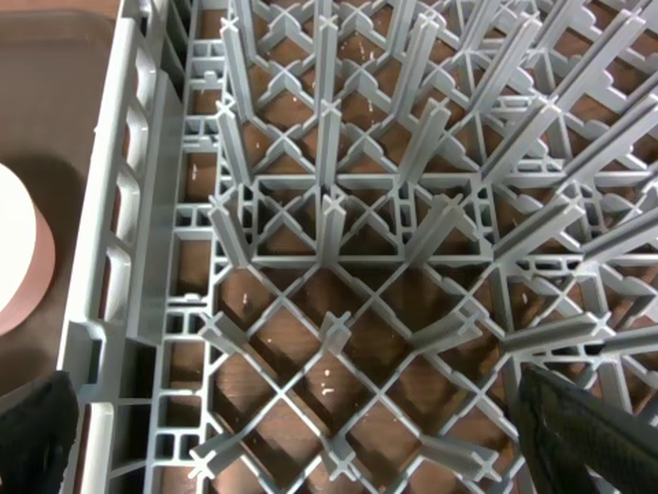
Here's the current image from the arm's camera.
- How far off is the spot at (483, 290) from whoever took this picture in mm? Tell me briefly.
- The depth is 279 millimetres.
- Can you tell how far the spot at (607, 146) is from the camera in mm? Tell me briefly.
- 265 millimetres or so.
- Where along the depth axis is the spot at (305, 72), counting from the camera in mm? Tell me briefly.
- It's about 321 millimetres away.
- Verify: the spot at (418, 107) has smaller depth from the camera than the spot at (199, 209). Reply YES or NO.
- NO.
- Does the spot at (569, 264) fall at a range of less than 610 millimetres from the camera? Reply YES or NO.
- YES.
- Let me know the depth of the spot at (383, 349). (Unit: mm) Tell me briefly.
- It's 270 millimetres away.
